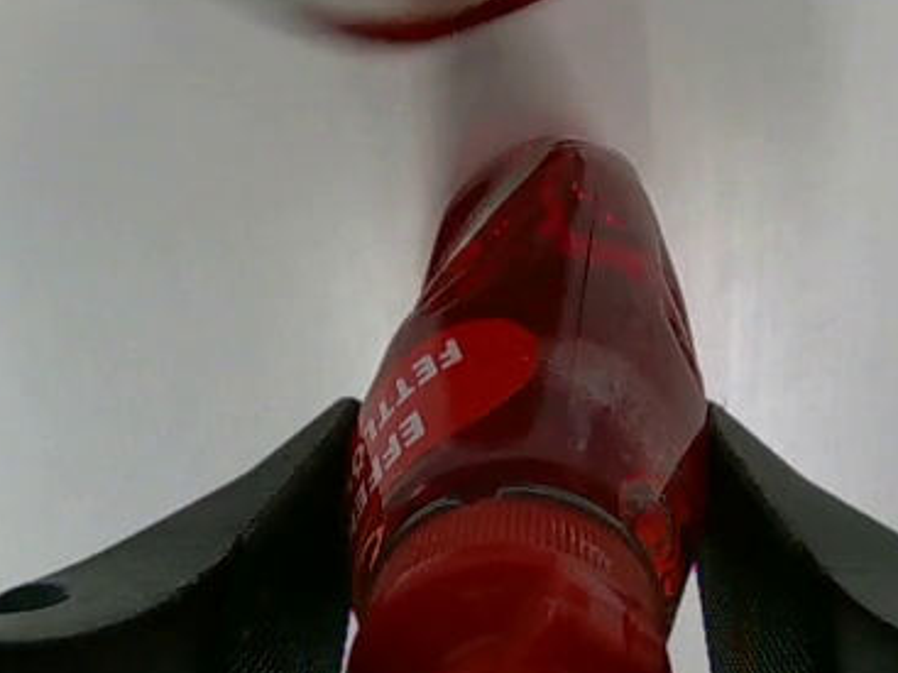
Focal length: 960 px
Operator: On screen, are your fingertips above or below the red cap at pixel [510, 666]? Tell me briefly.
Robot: In the photo, the fingertips are above the red cap at pixel [510, 666].
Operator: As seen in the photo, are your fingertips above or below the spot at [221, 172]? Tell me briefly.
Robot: The fingertips appear below the spot at [221, 172] in the photo.
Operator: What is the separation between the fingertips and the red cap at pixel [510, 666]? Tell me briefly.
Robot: Around 6.9 cm, I'd say.
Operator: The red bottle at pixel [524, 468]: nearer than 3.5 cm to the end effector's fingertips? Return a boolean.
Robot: False
